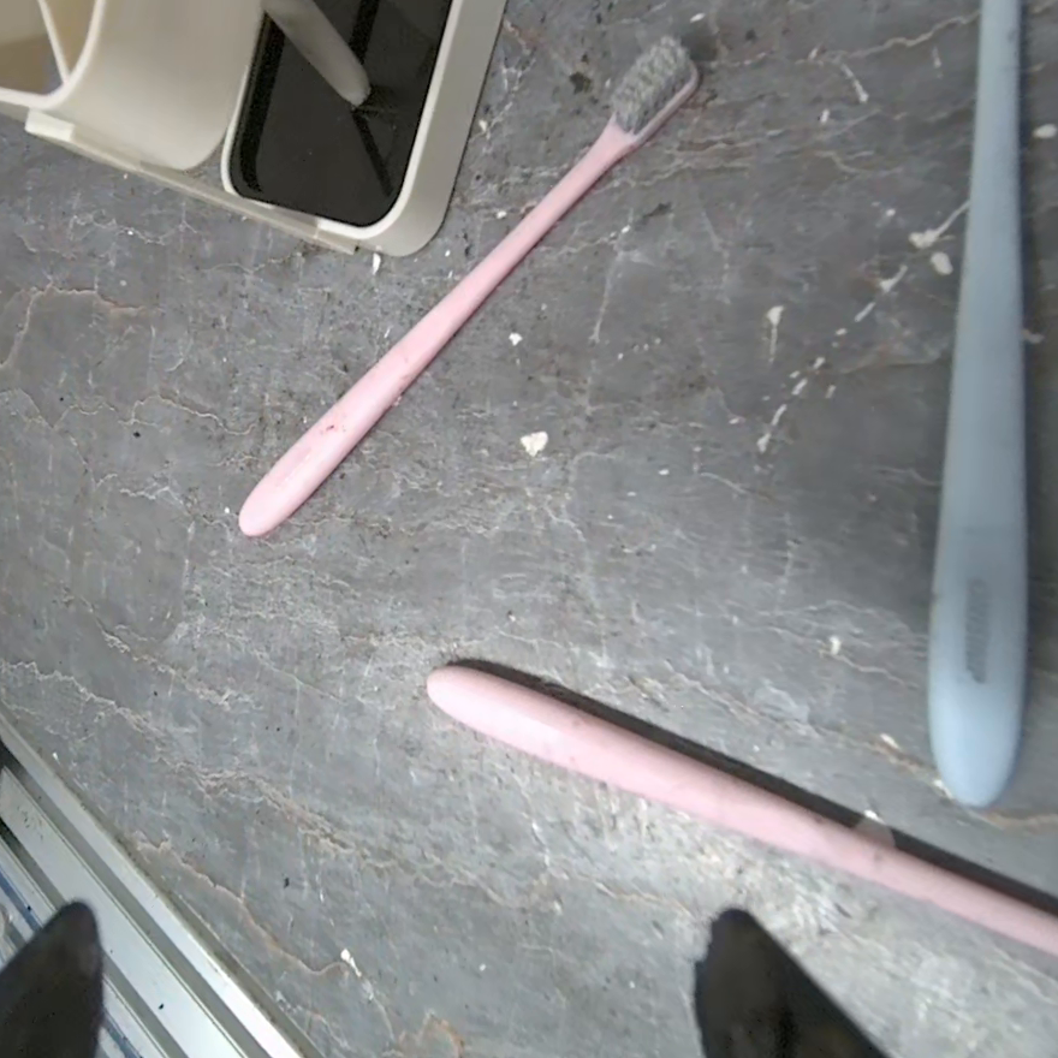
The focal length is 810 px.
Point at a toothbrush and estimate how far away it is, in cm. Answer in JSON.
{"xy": [660, 79], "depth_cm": 18.6}
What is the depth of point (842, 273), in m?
0.177
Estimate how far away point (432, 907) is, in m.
0.235
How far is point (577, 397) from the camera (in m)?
0.212
